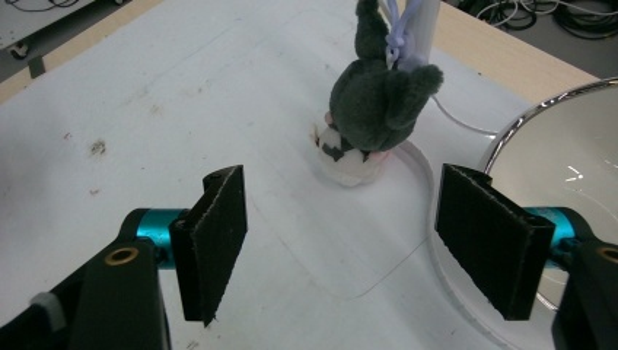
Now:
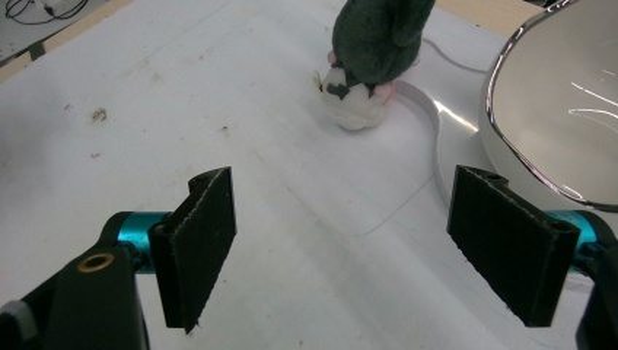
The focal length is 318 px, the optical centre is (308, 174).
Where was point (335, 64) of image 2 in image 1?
[332, 125]
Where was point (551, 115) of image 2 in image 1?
[545, 189]
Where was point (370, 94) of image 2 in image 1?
[365, 158]
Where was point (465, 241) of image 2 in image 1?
on the gripper
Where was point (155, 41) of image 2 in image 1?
[154, 68]
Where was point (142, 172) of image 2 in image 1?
hidden
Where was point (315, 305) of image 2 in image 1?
out of view
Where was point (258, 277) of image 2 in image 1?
[251, 336]
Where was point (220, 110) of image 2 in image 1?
[218, 151]
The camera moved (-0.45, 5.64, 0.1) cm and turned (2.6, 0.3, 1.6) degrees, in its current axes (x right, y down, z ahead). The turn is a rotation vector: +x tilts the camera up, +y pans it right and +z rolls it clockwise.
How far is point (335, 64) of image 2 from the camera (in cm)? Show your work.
In image 1: (332, 125)
Lens distortion: small
Corrected for the turn = (332, 125) rotated by (-2.6, -0.3, -1.6) degrees = (329, 139)
Parallax in y = 139 - 64 = 75 px
Pixels from centre = 139 - 174 = -35 px
Depth = (focal length × move down - pixels from centre × move ahead) / parallax = (318 × 5.64 - (-35) × 0.1) / 75 = (1793.52 - (-3.5)) / 75 = 1797.02 / 75 = 24.0 cm
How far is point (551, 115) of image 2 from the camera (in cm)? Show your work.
In image 1: (545, 189)
Lens distortion: small
Corrected for the turn = (545, 189) rotated by (-2.6, -0.3, -1.6) degrees = (544, 197)
Parallax in y = 197 - 115 = 82 px
Pixels from centre = 197 - 174 = 23 px
Depth = (focal length × move down - pixels from centre × move ahead) / parallax = (318 × 5.64 - 23 × 0.1) / 82 = (1793.52 - 2.3) / 82 = 1791.22 / 82 = 21.8 cm
